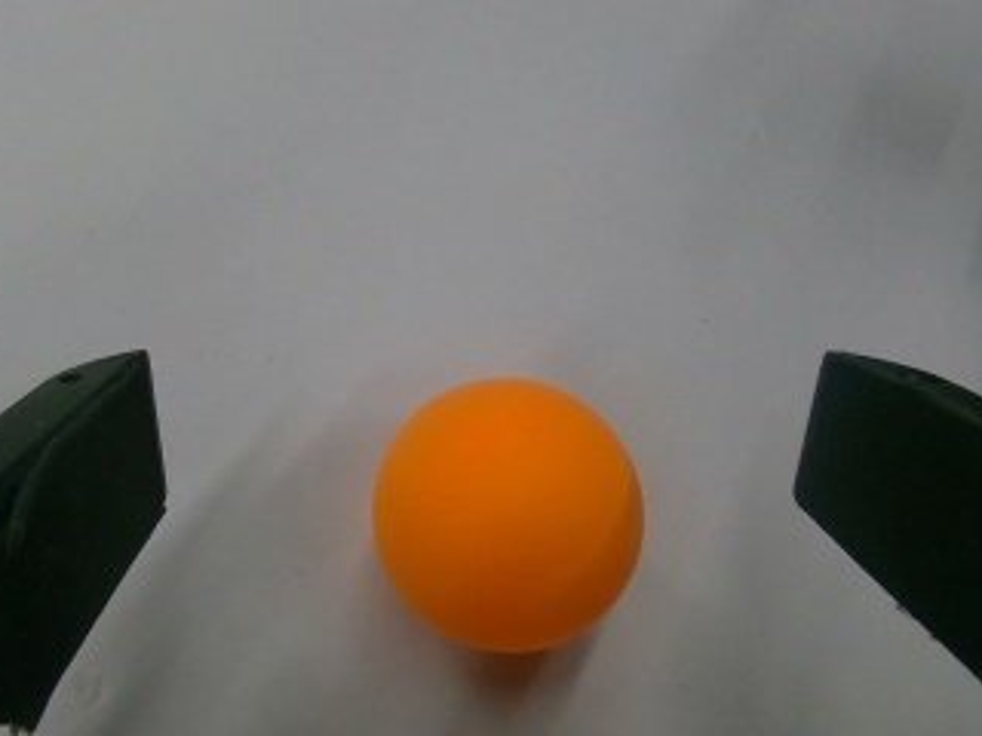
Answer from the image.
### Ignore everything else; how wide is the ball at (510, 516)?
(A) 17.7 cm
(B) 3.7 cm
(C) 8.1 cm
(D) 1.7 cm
B

